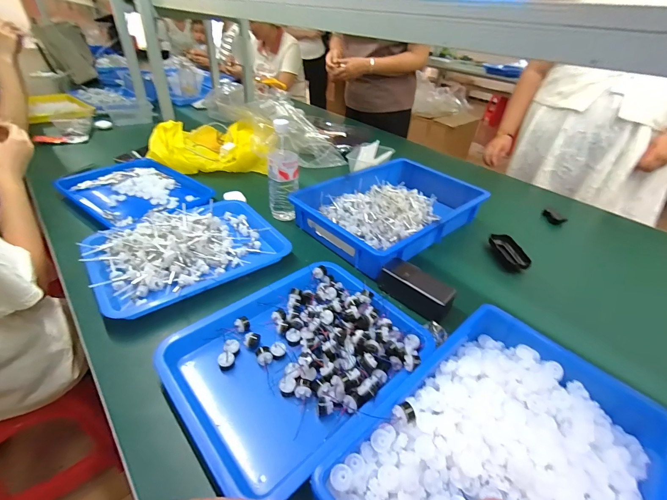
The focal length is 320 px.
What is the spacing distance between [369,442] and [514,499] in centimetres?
15.2

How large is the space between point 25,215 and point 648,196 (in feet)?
5.684

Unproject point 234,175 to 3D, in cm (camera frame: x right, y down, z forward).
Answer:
(-31.6, -23.7, 103.1)

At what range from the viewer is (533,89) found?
46.20 inches

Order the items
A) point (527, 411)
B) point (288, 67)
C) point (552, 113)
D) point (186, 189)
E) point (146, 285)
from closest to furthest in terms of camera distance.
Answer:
point (527, 411) → point (146, 285) → point (186, 189) → point (552, 113) → point (288, 67)

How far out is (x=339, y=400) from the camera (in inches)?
16.06

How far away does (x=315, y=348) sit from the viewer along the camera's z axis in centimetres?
47.3

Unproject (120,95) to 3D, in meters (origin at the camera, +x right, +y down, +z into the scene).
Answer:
(-1.040, -0.755, 1.573)

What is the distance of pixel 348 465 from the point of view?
322 millimetres

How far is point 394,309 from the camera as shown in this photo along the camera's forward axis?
0.518 m

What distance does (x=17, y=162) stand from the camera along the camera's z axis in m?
0.684

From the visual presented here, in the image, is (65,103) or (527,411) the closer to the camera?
(527,411)

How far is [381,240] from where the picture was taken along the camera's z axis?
0.712m

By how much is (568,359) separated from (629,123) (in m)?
0.854

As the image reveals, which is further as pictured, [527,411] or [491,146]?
[491,146]

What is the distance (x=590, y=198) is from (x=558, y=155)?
16.9 cm

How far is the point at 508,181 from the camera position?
3.796 feet

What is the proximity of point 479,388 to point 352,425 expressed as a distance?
6.68 inches

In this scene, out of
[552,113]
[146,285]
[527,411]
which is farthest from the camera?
[552,113]

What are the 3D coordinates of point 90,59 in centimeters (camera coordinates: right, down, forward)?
(-145.6, -114.1, 193.3)

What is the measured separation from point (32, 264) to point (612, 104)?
1447 millimetres

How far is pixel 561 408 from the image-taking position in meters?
0.401

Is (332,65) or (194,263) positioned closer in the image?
(194,263)
